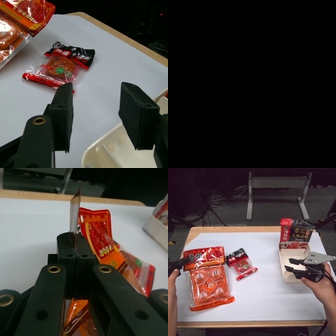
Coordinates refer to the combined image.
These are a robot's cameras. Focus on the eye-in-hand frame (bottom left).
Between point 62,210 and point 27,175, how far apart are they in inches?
76.45

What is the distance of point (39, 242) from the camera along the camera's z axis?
0.282 meters

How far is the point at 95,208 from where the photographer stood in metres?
0.490

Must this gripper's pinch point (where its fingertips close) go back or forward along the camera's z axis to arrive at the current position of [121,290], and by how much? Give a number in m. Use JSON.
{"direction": "back", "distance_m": 0.042}

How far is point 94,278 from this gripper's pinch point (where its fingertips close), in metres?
0.038

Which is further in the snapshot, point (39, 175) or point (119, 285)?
point (39, 175)

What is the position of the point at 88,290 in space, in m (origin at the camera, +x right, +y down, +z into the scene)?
(0.002, 0.023, 0.090)

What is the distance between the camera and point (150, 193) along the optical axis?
53.18 inches

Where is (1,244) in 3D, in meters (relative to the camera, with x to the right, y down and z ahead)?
(-0.140, -0.013, 0.241)

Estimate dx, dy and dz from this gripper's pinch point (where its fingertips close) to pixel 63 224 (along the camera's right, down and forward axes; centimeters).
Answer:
(-3.7, -6.1, 25.1)

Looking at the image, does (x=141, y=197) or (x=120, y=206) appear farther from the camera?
(x=141, y=197)

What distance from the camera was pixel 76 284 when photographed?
0.090 metres

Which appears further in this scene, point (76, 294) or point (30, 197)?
point (30, 197)

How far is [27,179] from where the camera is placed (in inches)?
74.80

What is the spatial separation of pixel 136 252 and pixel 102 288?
0.355 metres

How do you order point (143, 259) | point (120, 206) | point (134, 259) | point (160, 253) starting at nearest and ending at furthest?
1. point (134, 259)
2. point (143, 259)
3. point (160, 253)
4. point (120, 206)

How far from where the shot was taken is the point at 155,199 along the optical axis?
1320 mm

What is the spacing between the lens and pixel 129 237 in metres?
0.443

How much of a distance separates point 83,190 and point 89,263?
2471 mm

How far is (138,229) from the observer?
19.96 inches

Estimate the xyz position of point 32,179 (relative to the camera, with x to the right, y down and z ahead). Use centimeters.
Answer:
(-68.9, -97.5, 195.3)

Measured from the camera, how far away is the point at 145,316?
0.177 ft

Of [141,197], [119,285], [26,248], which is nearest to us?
[119,285]

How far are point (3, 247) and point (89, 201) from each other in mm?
365

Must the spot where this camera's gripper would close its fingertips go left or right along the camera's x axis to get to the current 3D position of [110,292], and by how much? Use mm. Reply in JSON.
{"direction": "right", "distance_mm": 23}

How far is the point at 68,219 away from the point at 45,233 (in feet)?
0.305

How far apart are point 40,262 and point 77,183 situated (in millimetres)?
2537
